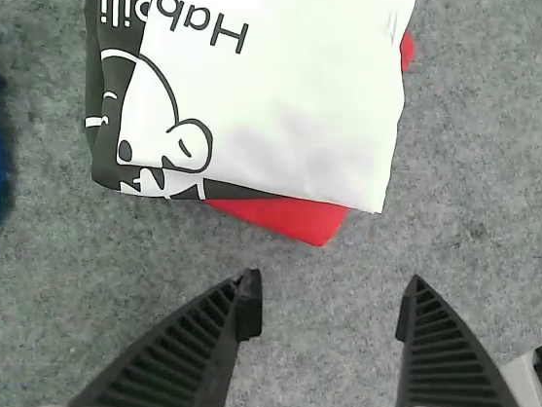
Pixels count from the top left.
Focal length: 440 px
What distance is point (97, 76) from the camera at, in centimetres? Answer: 24.4 cm
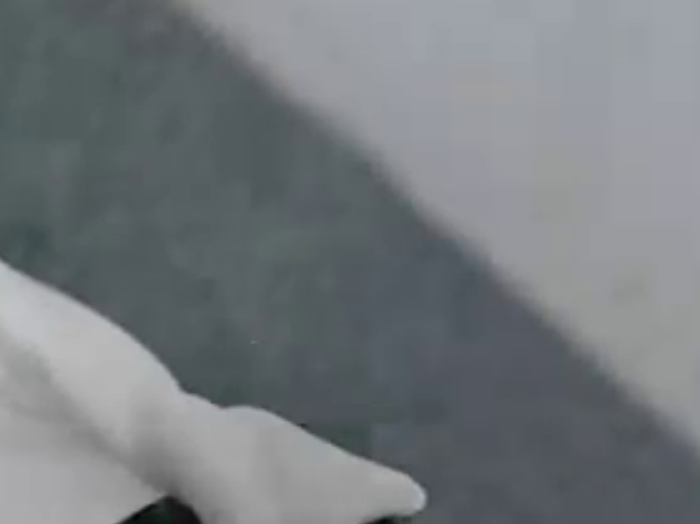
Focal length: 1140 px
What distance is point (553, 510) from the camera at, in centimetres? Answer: 51.1 cm
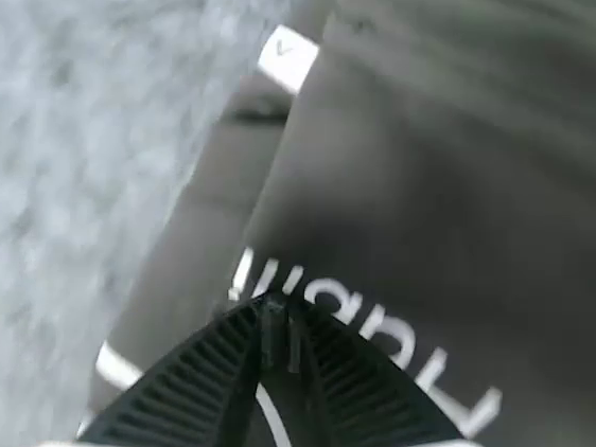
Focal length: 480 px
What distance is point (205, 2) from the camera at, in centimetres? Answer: 11.7 cm
